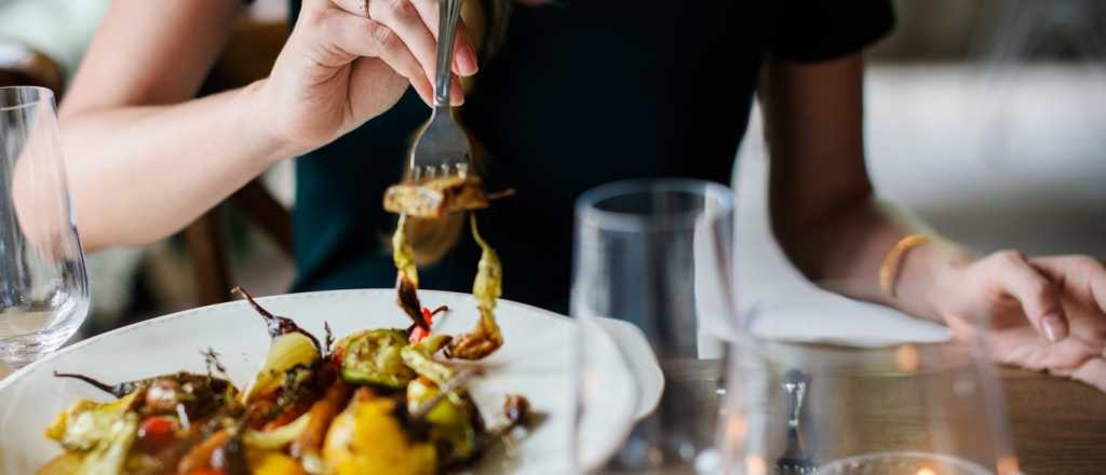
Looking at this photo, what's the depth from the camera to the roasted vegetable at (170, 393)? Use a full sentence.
Along the camera's viewing axis, the roasted vegetable at (170, 393) is 83.9 centimetres out.

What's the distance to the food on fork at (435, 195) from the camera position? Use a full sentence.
The estimated depth of the food on fork at (435, 195) from the camera is 86.1 centimetres.

